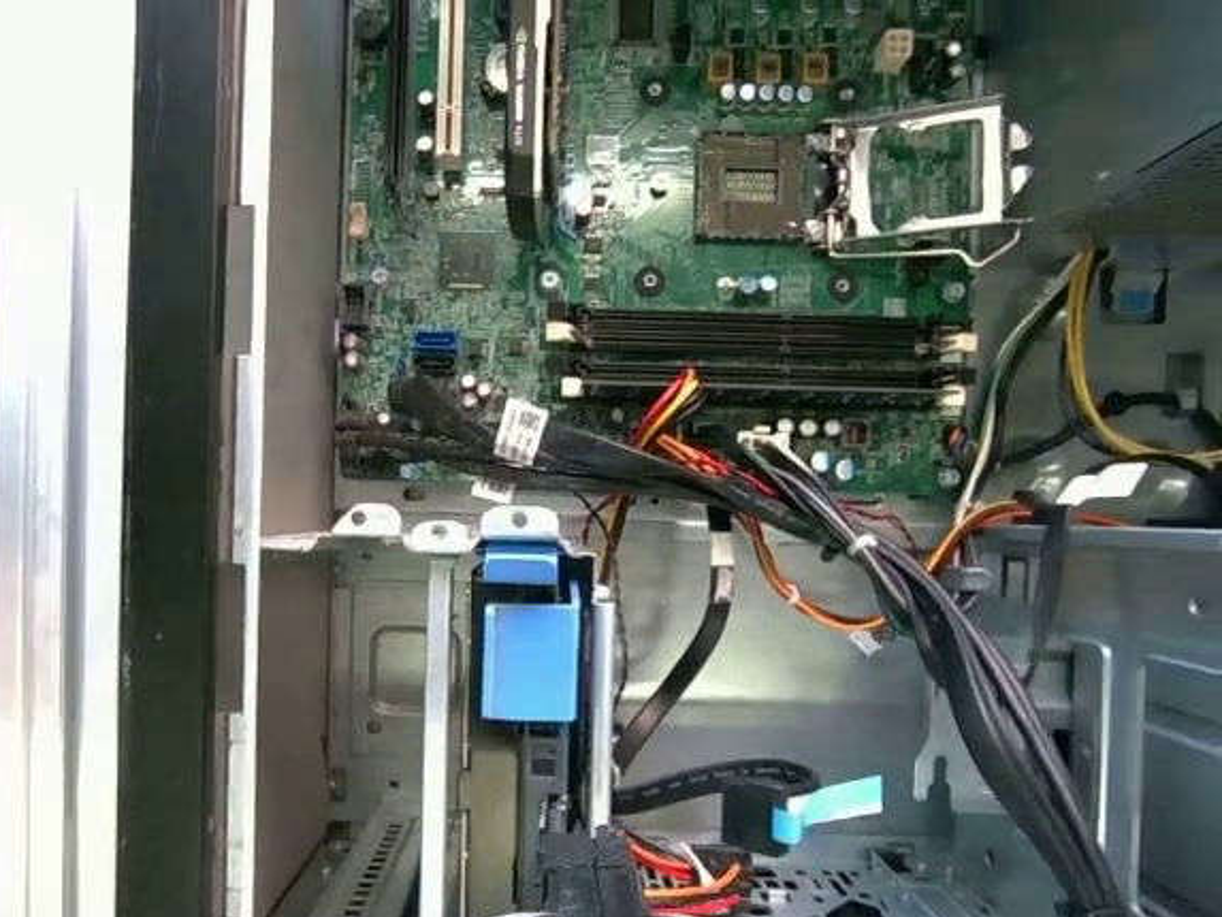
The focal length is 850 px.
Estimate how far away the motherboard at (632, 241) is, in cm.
32.2
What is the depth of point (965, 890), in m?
0.316
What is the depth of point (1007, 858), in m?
0.294
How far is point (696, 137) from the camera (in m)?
0.328
